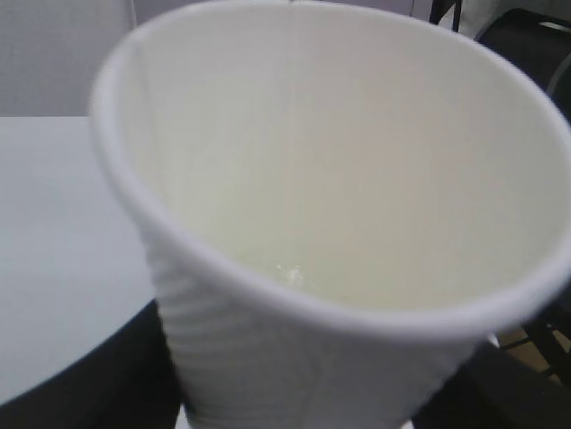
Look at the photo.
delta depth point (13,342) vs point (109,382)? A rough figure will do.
23 cm.
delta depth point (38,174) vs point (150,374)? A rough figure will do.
38 cm.
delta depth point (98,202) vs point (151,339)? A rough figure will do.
35 cm.
